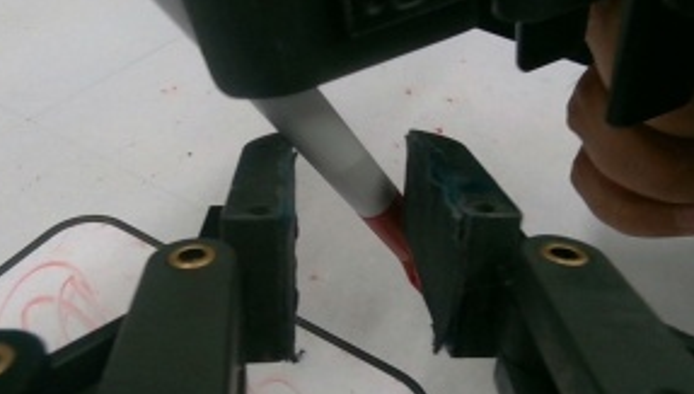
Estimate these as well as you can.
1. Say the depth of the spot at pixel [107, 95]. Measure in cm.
The depth is 27.3 cm.
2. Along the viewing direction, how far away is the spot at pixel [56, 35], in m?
About 0.307 m.
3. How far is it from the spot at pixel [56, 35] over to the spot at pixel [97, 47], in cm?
That's roughly 2.7 cm.
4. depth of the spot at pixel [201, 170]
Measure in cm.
Around 24.4 cm.
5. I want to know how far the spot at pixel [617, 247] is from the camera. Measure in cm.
I'd estimate 26.0 cm.
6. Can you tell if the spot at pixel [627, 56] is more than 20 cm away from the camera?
No.
